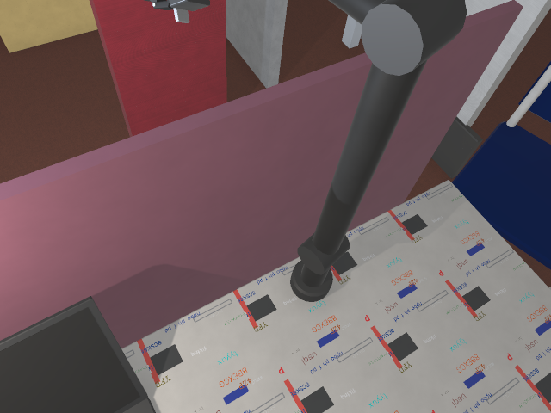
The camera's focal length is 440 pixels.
Operator: Which of these is closer to the viewer: the point at (365, 102) or the point at (21, 377)?
Robot: The point at (365, 102)
Operator: What's the distance from my viewpoint to the point at (4, 409)? Roughly is fine.
Robot: 564 millimetres
Operator: Please report the distance between the lens and the point at (146, 60). Roughly is fine.
Robot: 1498 millimetres
Operator: What's the z-distance of the point at (498, 159) from the camera? Roughly is fine.
Robot: 1384 millimetres
